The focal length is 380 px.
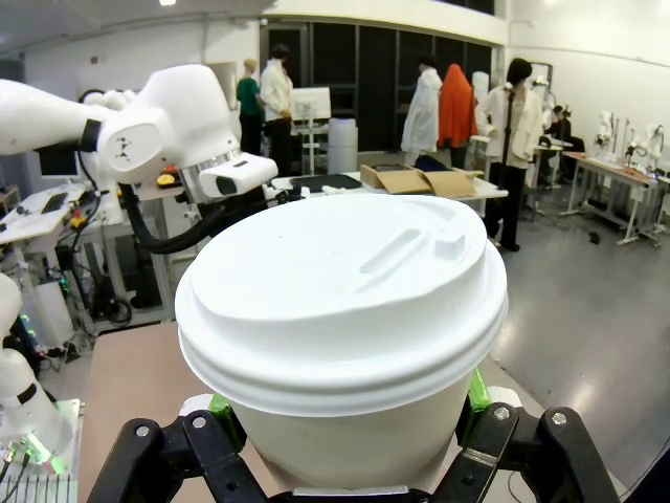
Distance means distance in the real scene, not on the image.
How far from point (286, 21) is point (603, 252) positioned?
5.758 metres

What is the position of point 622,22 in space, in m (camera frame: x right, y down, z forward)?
(4.440, -3.641, 3.808)

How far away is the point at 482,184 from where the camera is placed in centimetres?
205.6

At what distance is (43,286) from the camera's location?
178.3 centimetres

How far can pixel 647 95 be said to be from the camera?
12.674 feet

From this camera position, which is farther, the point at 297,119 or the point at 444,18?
the point at 444,18

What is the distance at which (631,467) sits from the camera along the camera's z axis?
1.250 meters

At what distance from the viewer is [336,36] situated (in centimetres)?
591.0

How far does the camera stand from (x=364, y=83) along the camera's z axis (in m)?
6.443

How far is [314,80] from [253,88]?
2.174 m

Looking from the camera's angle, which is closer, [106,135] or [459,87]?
[106,135]

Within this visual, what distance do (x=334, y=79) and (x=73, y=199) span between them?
524.9 cm

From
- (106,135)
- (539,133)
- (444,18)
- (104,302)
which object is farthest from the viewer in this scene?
(444,18)

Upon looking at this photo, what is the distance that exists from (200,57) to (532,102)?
4.947 metres

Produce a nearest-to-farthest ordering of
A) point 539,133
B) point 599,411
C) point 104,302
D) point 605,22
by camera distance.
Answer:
point 599,411 < point 104,302 < point 539,133 < point 605,22

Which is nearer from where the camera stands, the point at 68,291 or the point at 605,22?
the point at 68,291

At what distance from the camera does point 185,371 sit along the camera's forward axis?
2.395 feet

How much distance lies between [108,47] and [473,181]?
5.650 m

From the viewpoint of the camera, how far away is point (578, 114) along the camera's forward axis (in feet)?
17.092

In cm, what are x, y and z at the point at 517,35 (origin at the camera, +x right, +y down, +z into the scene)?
(356.9, -435.7, 596.9)

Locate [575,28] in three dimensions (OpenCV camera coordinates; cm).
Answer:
(407.9, -389.4, 470.8)

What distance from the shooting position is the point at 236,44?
5.412 metres

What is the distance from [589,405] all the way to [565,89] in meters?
5.841
